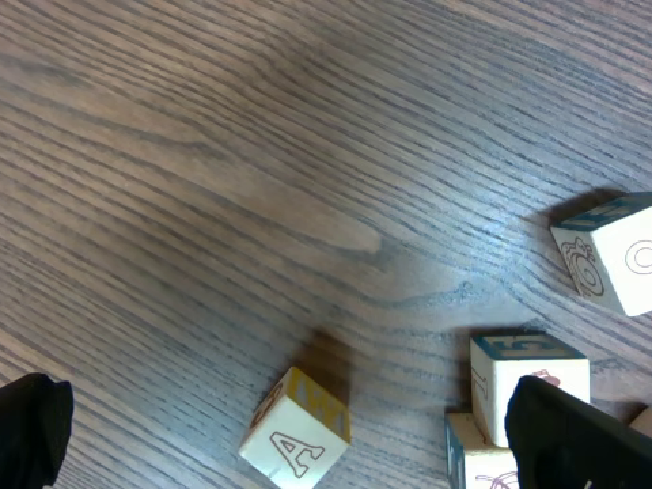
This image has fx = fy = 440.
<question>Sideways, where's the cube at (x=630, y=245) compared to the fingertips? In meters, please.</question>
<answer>Best guess: 0.113 m to the right.</answer>
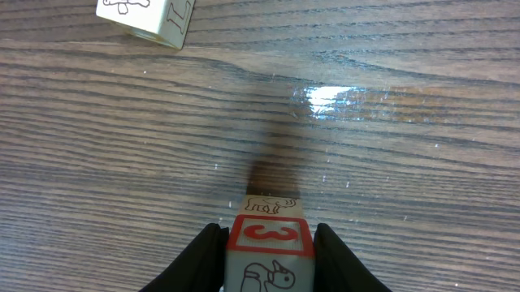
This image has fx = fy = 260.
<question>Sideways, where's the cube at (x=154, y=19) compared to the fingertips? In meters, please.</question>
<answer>Best guess: 0.045 m to the left.</answer>
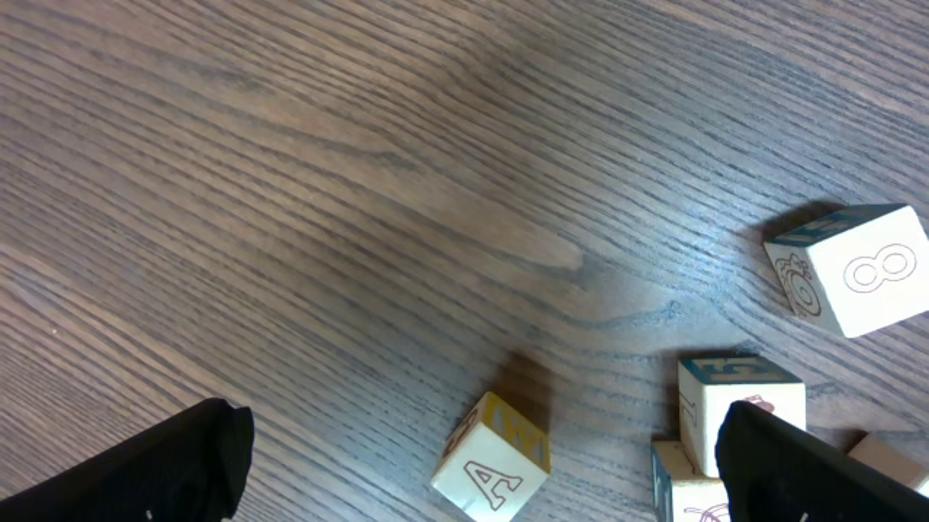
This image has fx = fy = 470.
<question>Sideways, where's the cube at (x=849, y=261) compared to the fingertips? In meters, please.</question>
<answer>Best guess: 0.113 m to the right.</answer>
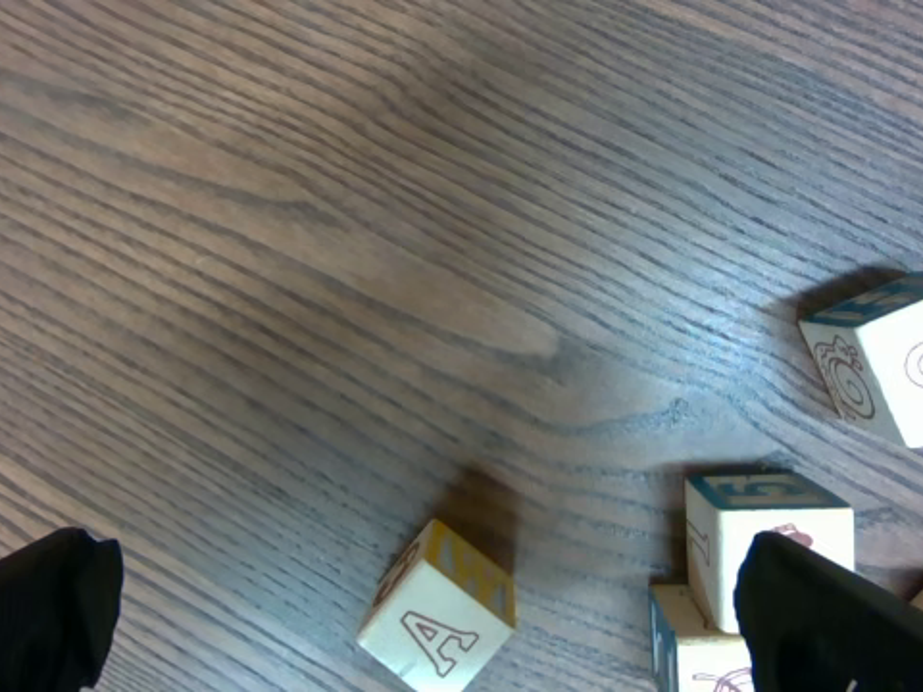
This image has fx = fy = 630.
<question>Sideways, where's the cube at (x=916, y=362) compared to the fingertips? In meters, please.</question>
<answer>Best guess: 0.114 m to the right.</answer>
